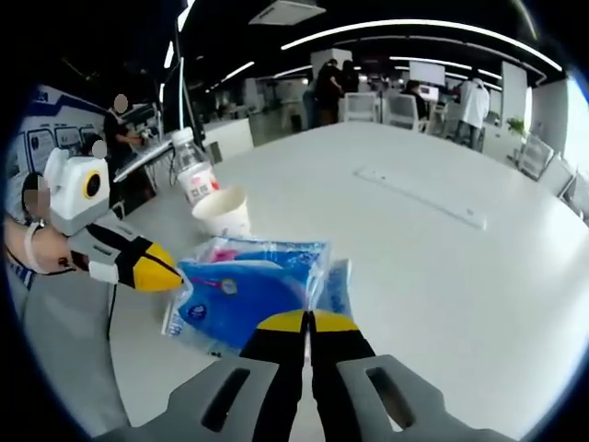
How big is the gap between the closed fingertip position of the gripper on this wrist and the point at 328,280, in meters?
0.08

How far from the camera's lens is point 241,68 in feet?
11.30

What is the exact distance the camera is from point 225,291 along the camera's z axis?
0.15m

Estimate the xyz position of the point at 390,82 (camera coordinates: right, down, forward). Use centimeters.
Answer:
(145.0, -237.9, 238.4)

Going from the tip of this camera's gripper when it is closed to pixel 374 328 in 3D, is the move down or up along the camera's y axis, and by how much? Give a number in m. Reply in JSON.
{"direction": "down", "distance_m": 0.045}

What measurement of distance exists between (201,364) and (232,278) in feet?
0.36

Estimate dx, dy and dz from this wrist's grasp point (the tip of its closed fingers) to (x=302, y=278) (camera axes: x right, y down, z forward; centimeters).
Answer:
(-1.3, -1.6, 1.1)

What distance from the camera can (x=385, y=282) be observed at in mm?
200

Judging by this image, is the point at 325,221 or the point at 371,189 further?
the point at 371,189

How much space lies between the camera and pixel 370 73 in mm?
2436

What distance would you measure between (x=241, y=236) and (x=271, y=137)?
399.8 centimetres

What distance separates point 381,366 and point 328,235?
8.84 inches

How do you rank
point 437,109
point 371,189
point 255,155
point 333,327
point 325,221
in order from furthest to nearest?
1. point 437,109
2. point 255,155
3. point 371,189
4. point 325,221
5. point 333,327

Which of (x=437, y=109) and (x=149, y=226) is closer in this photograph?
(x=149, y=226)

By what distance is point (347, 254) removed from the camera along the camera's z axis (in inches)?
9.45

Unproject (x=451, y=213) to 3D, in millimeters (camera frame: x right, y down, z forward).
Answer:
(259, -20, 271)

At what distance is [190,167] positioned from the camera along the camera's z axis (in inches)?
9.01

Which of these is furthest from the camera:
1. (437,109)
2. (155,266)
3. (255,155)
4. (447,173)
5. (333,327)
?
(437,109)

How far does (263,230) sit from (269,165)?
28.4 centimetres

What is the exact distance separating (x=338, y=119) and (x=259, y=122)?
2.30 metres

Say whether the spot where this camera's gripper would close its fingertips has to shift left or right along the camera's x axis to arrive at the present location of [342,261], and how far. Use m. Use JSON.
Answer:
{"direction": "right", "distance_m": 0.031}

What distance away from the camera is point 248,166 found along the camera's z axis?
54.2 centimetres

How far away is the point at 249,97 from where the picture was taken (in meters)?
3.92

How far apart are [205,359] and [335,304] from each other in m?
0.15

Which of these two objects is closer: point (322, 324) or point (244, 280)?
point (322, 324)

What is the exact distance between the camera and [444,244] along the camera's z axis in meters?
0.22

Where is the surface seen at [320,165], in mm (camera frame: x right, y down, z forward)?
(42, -148, 472)
